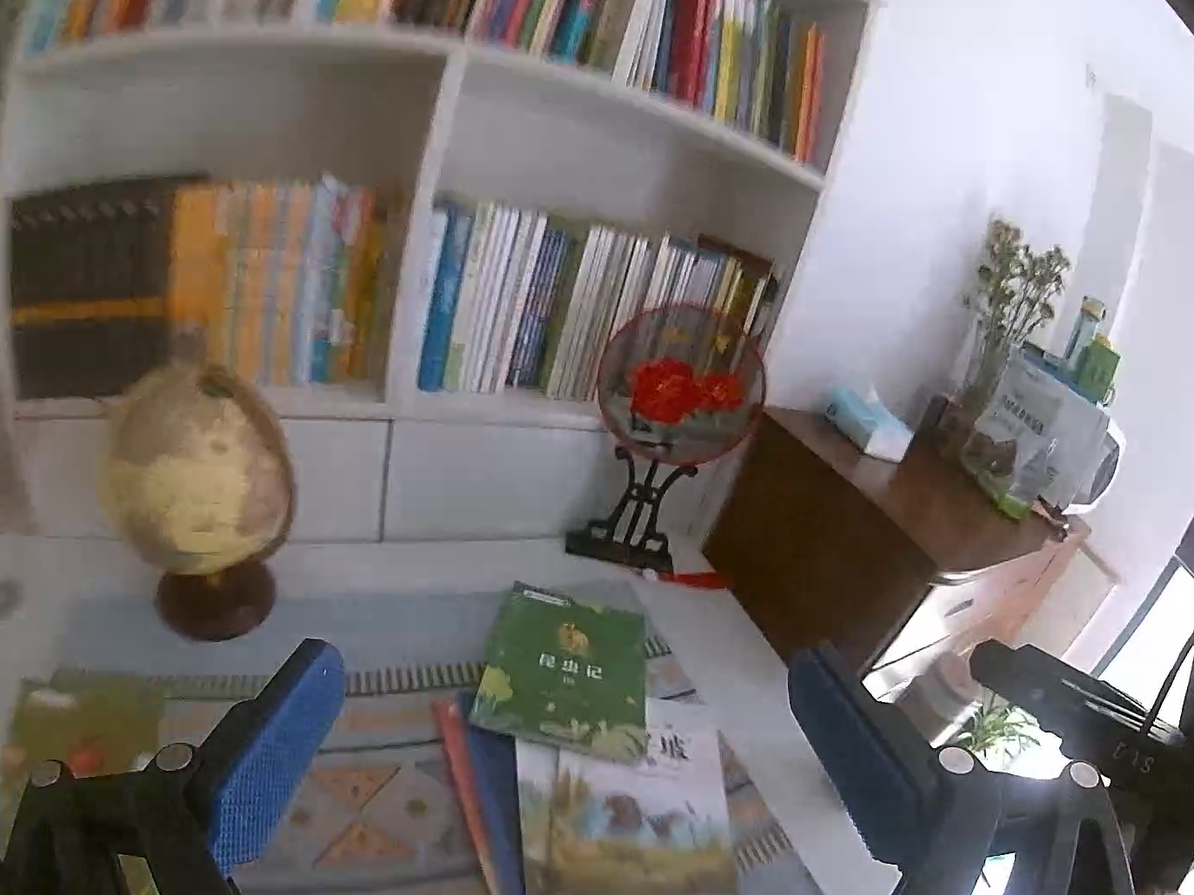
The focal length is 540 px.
Q1. Does reaching the large picture book near (638, 815) with the camera take a longer move than reaching the round fan ornament?
A1. No

Q2. If this photo were flipped left to right, would the round fan ornament appear to the right or left of the globe?
A2. Left

Q3. Scanning the photo bottom row first and moving up, which gets encountered earlier, the green book near (568, 663) or the globe?
A3. The green book

Q4. Using a camera frame where z increases straight out from the lens, is the z value of the large picture book near (638, 815) larger than that of the round fan ornament?
A4. No

Q5. Turn the image upside down: which of the globe or the large picture book near (638, 815) would now appear higher?
A5. The large picture book

Q6. If the large picture book near (638, 815) and the globe swapped places, on which side of the large picture book near (638, 815) would the globe then be in the image, left or right?
A6. Right

